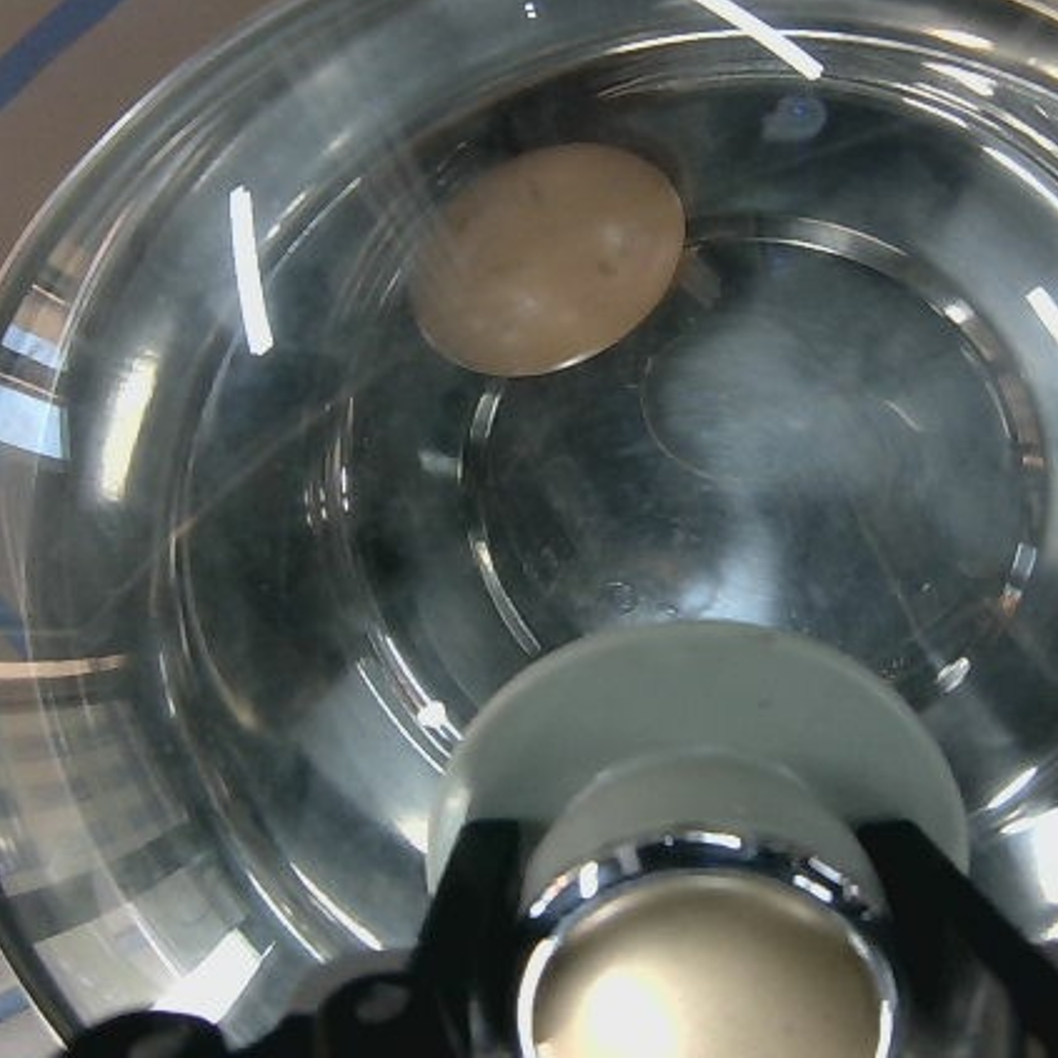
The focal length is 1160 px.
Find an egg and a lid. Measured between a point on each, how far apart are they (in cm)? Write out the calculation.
Egg: at (556, 251), depth ≈ 22.7 cm
Lid: at (994, 393), depth ≈ 26.0 cm
Offset in the image plane ≈ 10.0 cm
Depth offset = 26.0 - 22.7 = 3.3 cm
Straight-line distance = sqrt(offset in the image plane^2 + depth offset^2) = sqrt(10.0^2 + 3.3^2) = 10.5 cm
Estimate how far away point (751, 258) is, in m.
0.259
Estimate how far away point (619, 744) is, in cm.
15.1
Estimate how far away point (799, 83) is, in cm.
20.5
